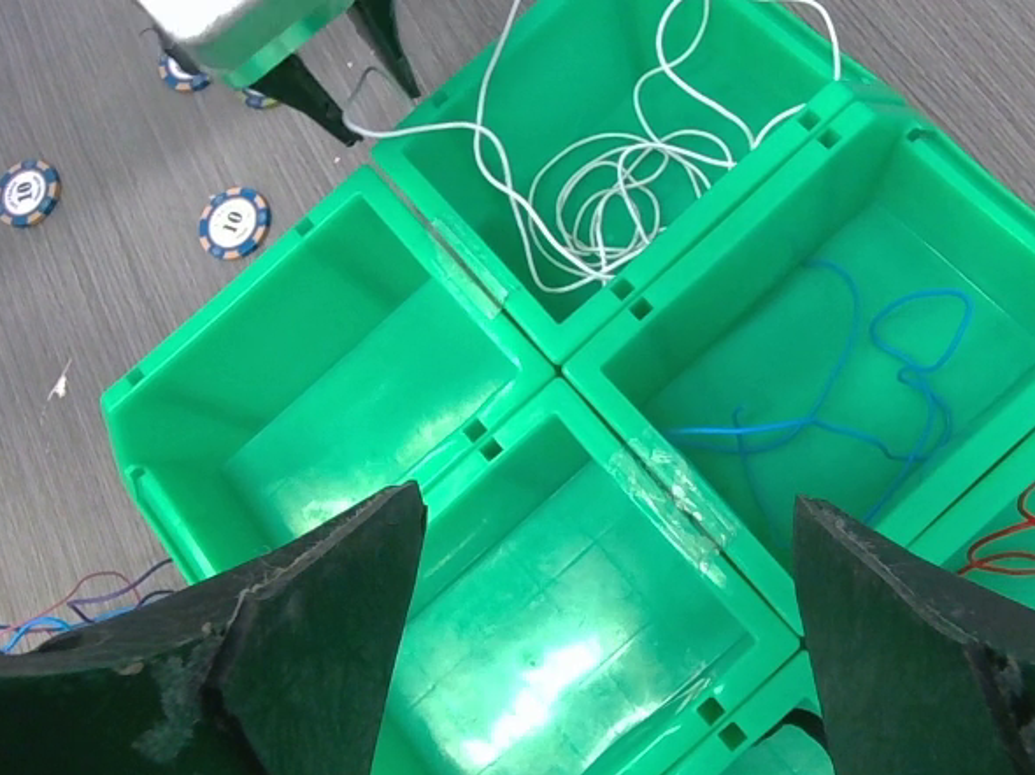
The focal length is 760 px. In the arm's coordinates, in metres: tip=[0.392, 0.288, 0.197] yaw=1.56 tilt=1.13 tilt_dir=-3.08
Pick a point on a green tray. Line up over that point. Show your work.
Green tray: at (590, 640)
Spot straight below the gripper: (675, 564)
Gap right in the picture ≈ -0.037 m
Gap up in the picture ≈ -0.032 m
Picture right, in the arm's axes = (cos(yaw), sin(yaw)) = (cos(1.56), sin(1.56)) = (0.011, 1.000)
Picture up, in the arm's axes = (-sin(yaw), cos(yaw)) = (-1.000, 0.011)
Move = gap right × picture right + gap up × picture up = -0.037 × (0.011, 1.000) + (-0.032) × (-1.000, 0.011) = (0.032, -0.037) m
Goal = tip + move = (0.392, 0.288) + (0.032, -0.037) = (0.424, 0.251) m
Distance to move = √(0.032² + (-0.037)²) = 0.049 m
Already lined up (within 0.02 m)? 0.049 ≥ 0.02, so no
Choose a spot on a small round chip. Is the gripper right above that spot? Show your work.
Small round chip: at (234, 218)
Spot straight below the gripper: (675, 564)
Gap right in the picture ≈ -0.228 m
Gap up in the picture ≈ 0.179 m
Picture right, in the arm's axes = (cos(yaw), sin(yaw)) = (cos(1.56), sin(1.56)) = (0.011, 1.000)
Picture up, in the arm's axes = (-sin(yaw), cos(yaw)) = (-1.000, 0.011)
Move = gap right × picture right + gap up × picture up = -0.228 × (0.011, 1.000) + 0.179 × (-1.000, 0.011) = (-0.182, -0.226) m
Goal = tip + move = (0.392, 0.288) + (-0.182, -0.226) = (0.210, 0.062) m
Distance to move = √((-0.182)² + (-0.226)²) = 0.290 m
Lined up (within 0.02 m)? 0.290 ≥ 0.02, so no
